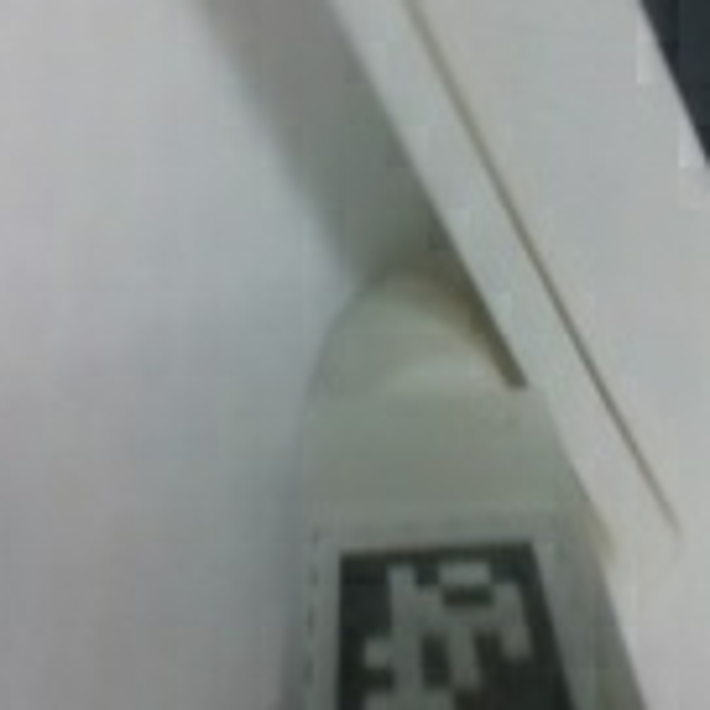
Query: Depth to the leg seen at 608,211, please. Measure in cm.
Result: 10.5
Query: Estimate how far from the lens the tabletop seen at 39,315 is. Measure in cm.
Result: 12.8
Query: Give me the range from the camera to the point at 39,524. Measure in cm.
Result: 13.3
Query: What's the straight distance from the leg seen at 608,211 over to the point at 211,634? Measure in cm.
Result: 7.4
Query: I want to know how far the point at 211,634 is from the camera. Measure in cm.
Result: 13.7
